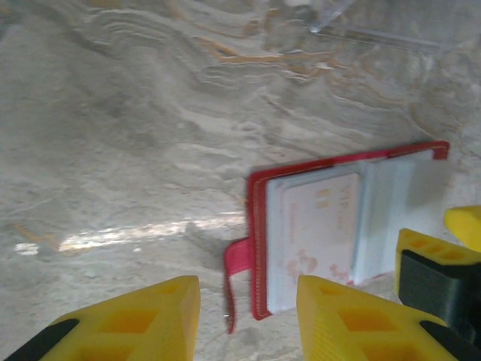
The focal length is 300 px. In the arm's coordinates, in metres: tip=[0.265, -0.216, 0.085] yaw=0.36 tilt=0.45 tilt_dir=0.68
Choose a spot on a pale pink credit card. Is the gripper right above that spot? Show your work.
Pale pink credit card: pixel (314, 226)
Going straight down, the gripper lands at: (190, 209)
Gap right in the image ≈ 0.075 m
Gap up in the image ≈ -0.021 m
Image right, in the arm's axes = (cos(yaw), sin(yaw)) = (cos(0.36), sin(0.36)) = (0.936, 0.352)
Image up, in the arm's axes = (-sin(yaw), cos(yaw)) = (-0.352, 0.936)
Move = gap right × image right + gap up × image up = 0.075 × (0.936, 0.352) + (-0.021) × (-0.352, 0.936) = (0.078, 0.007) m
Goal = tip + move = (0.265, -0.216) + (0.078, 0.007) = (0.343, -0.209) m
Length of the move = √(0.078² + 0.007²) = 0.078 m
Lined up (within 0.02 m)? 0.078 ≥ 0.02, so no
